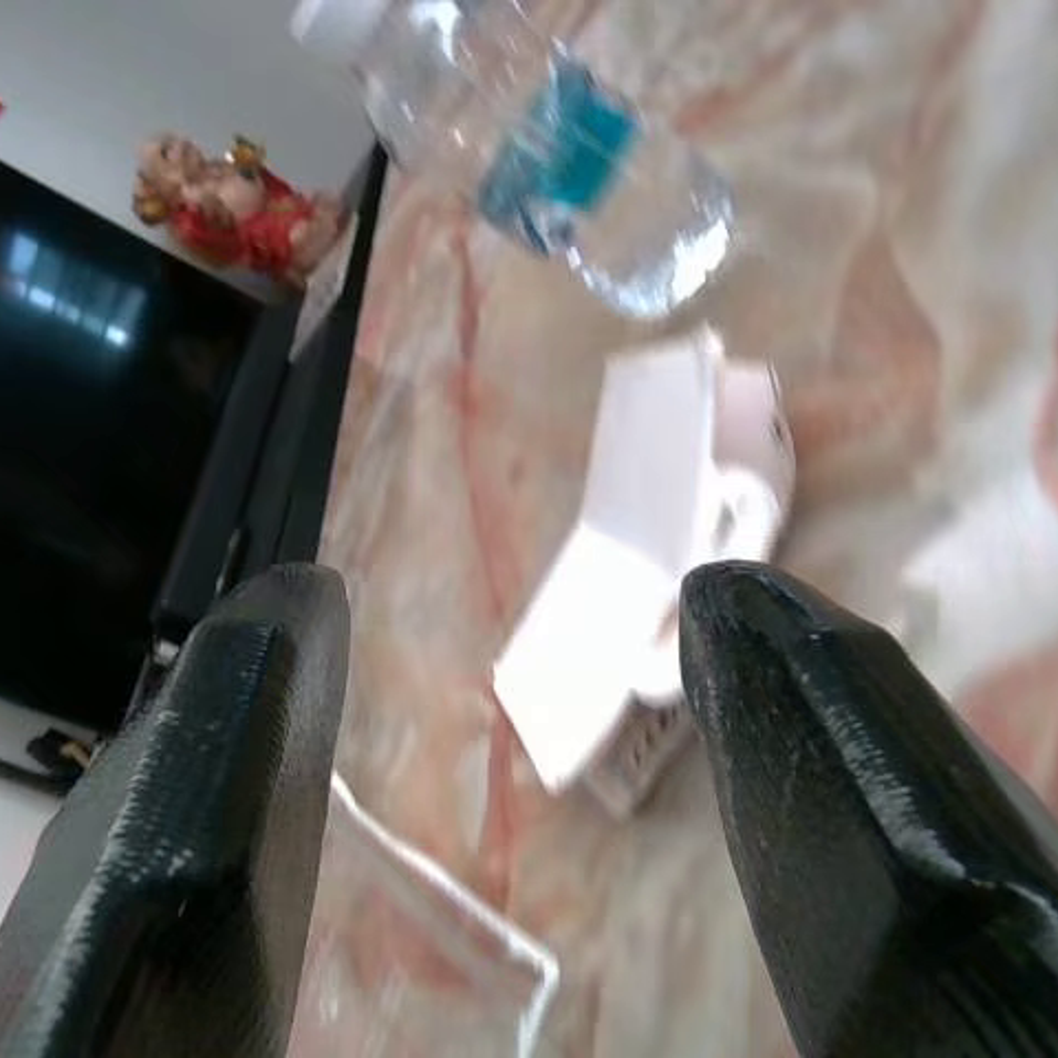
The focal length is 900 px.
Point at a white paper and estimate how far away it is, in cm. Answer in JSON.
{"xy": [653, 585], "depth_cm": 21.1}
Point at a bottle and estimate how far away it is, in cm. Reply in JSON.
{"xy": [543, 144], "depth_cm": 24.6}
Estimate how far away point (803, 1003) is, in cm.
7.5
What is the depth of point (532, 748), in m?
0.23
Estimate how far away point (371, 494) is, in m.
0.48
